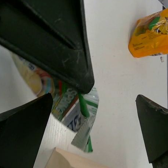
In a straight line, how far is the green packet located at (75,110) from the fingertips in centimetres? Answer in JSON.
Answer: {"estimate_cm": 2.5}
